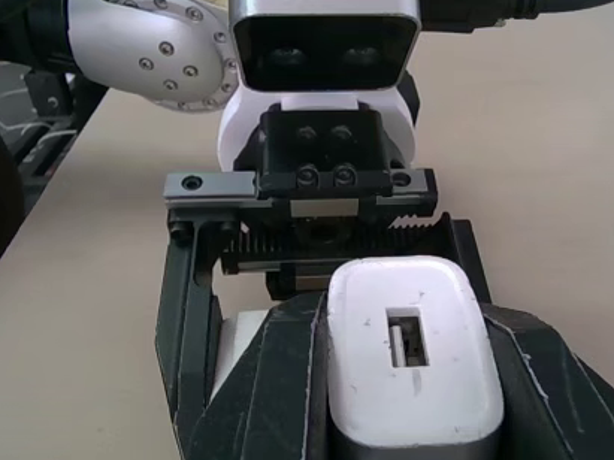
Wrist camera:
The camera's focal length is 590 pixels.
Q1. Compare the depth of pixel (208, 33) and the small white stubby plastic charger at (410, 392); which is closer to the camera?
A1. the small white stubby plastic charger at (410, 392)

Q2. How distant is the small white stubby plastic charger at (410, 392) from pixel (353, 305)? Give it in centimeters.
A2. 1.7cm

Q3. depth of pixel (360, 48)
Give it in centimeters.
A3. 13.8cm

Q4. Can you estimate how far pixel (208, 33) is from pixel (226, 336)? Give it in centimeters.
A4. 13.1cm

Q5. How far back from pixel (353, 305) is pixel (226, 336) along the optical axis? Give it in centimeters.
A5. 6.1cm

Q6. Guess how far pixel (183, 184) is from the lens. Give it in centimeters.
A6. 16.3cm

Q7. For this image, determine the depth of pixel (203, 202). Give it in centimeters.
A7. 16.1cm

